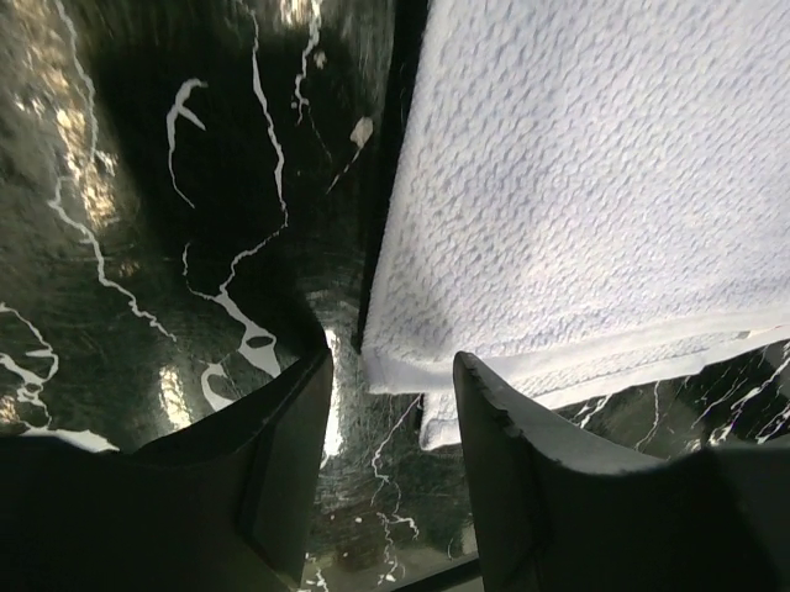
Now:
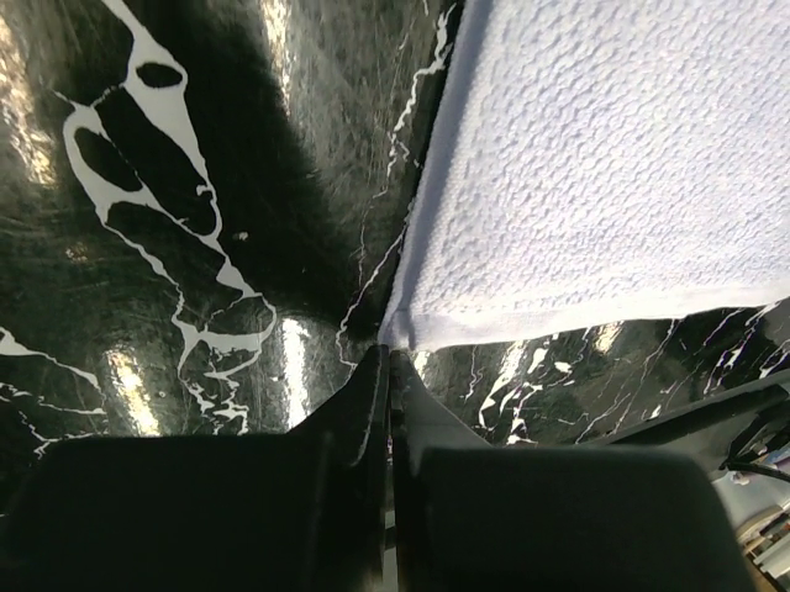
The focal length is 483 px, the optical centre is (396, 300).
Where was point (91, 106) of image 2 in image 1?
[218, 363]
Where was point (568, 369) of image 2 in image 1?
hidden
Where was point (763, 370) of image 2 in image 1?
[761, 439]
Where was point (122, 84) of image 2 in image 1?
[237, 349]
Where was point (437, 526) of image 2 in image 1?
on the gripper
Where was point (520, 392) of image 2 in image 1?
hidden
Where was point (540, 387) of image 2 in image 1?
hidden
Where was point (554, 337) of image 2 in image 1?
hidden
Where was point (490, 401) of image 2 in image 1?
hidden
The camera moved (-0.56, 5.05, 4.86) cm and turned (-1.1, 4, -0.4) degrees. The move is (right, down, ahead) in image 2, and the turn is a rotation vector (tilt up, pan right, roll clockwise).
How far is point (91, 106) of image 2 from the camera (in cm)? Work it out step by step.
Match in image 1: (218, 363)
Lens distortion: small
Without the rotation = (218, 363) rotated by (1.1, -4, 0.4) degrees = (179, 354)
Parallax in y = 354 - 106 = 248 px
Pixels from centre = 354 - 300 = 54 px
Depth = (focal length × move down - pixels from centre × move ahead) / parallax = (483 × 5.05 - 54 × 4.86) / 248 = (2439.15 - 262.44) / 248 = 2176.71 / 248 = 8.8 cm
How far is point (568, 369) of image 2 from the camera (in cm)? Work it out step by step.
Match in image 1: hidden, so can't triangulate
Depth by eye ≈ 21.6 cm
